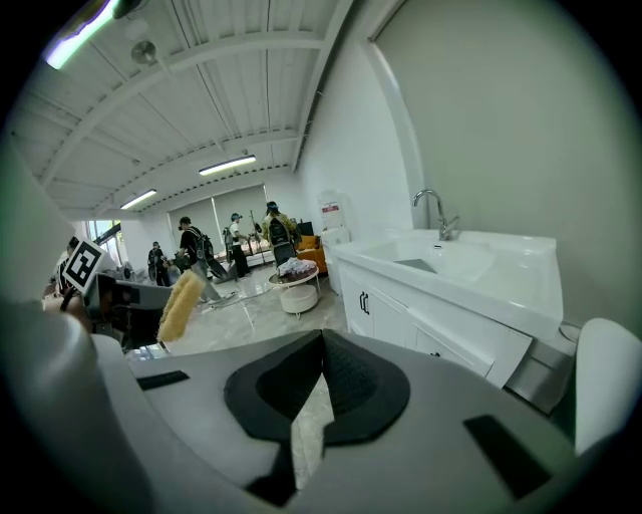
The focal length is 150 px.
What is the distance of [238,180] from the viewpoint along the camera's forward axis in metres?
3.945

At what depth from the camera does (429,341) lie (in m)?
0.371

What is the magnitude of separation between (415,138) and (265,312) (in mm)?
2429

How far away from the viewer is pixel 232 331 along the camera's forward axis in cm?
161.5

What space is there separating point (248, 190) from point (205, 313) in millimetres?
3517

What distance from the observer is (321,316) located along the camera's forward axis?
164.7 centimetres

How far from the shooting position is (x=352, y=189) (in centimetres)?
159.1

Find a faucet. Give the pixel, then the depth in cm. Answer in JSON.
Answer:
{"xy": [443, 230], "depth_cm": 63.9}

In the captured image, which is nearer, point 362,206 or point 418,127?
point 418,127

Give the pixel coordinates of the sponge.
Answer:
(181, 306)

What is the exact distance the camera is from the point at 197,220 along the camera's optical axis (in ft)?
12.494

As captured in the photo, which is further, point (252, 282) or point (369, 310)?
point (252, 282)

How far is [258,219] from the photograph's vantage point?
4196mm

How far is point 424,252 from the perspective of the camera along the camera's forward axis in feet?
2.415

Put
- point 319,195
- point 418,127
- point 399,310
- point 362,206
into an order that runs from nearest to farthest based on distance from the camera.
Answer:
1. point 399,310
2. point 418,127
3. point 362,206
4. point 319,195

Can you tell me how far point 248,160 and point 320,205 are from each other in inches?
86.71

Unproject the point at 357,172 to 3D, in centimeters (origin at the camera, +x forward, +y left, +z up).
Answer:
(140.4, -36.4, 84.4)

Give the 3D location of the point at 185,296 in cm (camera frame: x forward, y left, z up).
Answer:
(15.4, 17.7, -5.4)

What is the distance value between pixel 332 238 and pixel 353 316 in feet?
3.686
